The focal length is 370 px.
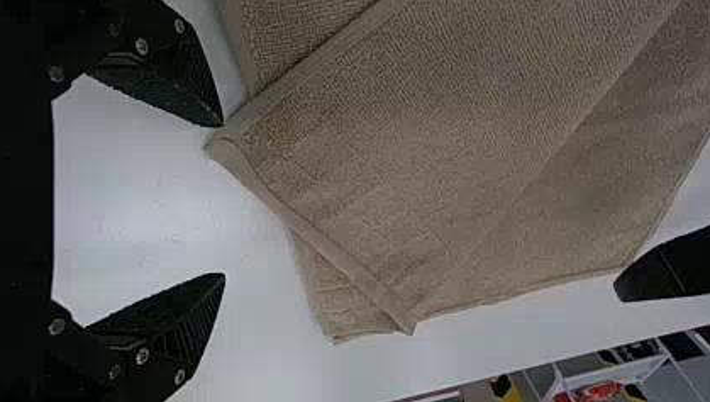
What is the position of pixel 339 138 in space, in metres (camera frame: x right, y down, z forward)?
(-0.009, -0.036, 0.213)

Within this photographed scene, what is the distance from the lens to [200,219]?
9.59 inches

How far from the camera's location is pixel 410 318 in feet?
1.112

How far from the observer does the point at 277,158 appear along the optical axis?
214 millimetres

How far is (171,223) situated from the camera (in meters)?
0.241

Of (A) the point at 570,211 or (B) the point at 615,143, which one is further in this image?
(A) the point at 570,211

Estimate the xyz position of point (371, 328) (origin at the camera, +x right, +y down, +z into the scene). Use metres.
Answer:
(0.017, 0.124, 0.358)

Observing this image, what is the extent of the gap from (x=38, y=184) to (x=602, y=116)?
30.3 centimetres

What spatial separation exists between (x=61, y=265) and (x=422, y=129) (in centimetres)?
25.3

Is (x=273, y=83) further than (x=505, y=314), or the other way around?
(x=505, y=314)

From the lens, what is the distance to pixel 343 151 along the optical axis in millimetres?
219

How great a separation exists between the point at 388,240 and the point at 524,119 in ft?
0.405

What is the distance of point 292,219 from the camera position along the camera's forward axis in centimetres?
24.3

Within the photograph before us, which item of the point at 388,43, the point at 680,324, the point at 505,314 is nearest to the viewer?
the point at 388,43

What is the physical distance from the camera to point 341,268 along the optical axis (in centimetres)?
28.1

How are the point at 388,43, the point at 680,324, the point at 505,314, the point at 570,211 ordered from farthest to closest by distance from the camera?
the point at 680,324
the point at 505,314
the point at 570,211
the point at 388,43

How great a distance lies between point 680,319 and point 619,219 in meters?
0.343

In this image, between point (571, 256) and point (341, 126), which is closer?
point (341, 126)

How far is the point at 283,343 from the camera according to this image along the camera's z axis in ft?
1.178

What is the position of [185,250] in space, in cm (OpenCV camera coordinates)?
(-11.8, 3.4, 25.8)

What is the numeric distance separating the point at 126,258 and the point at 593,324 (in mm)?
534

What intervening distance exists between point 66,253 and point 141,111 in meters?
0.122

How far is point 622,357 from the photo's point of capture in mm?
2061
